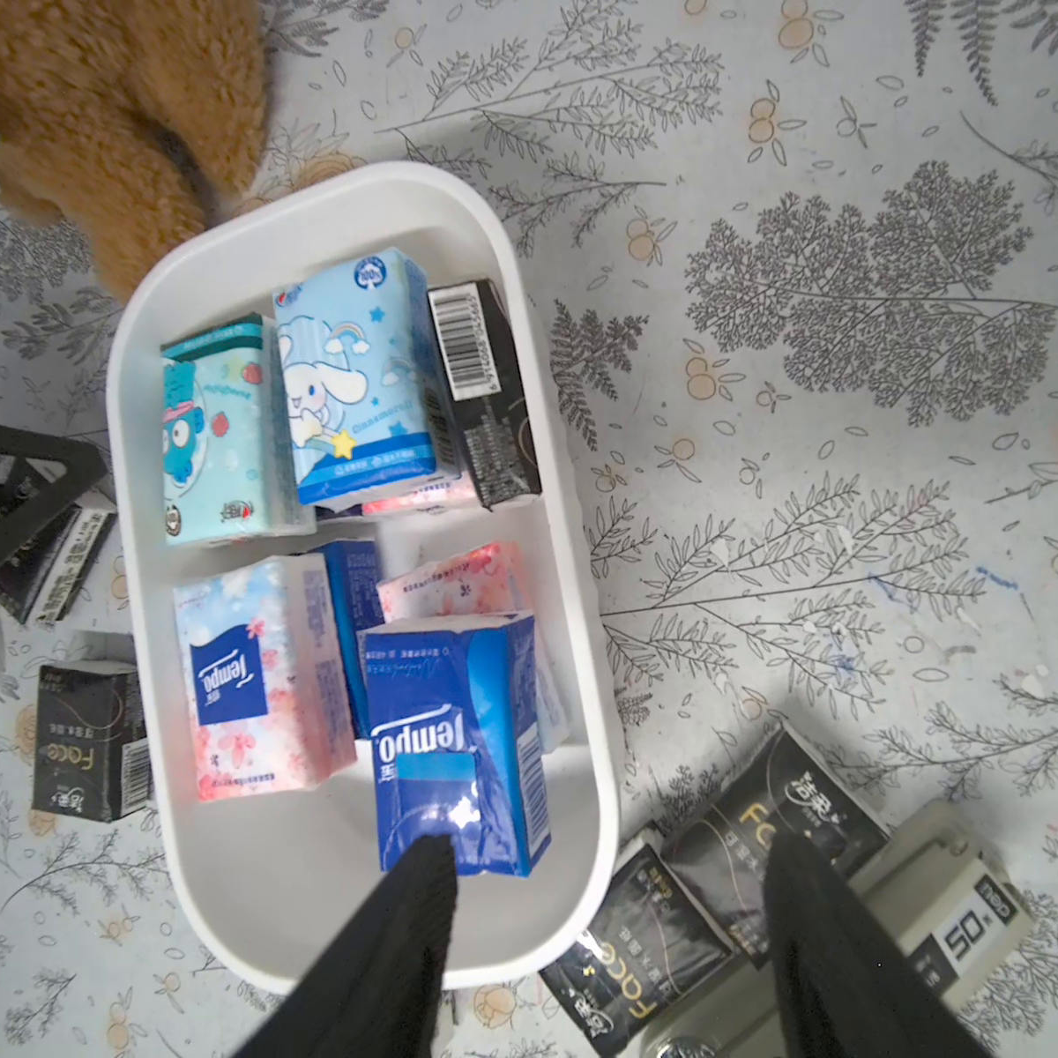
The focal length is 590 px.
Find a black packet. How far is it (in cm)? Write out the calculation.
Position in the image: (786, 791)
Edges: (707, 908), (838, 782)
Span in pixels = √((838 − 707)² + (908 − 782)²) = 182 px
Actual span ≈ 6.1 cm
Depth = focal length × actual span ÷ span in pixels = 590 × 6.1 ÷ 182 = 19.8 cm
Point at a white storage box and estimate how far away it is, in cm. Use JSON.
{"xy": [274, 857], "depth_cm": 22.5}
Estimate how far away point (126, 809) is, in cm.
27.4
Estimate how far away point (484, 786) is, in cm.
18.2
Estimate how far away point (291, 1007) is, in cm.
6.1
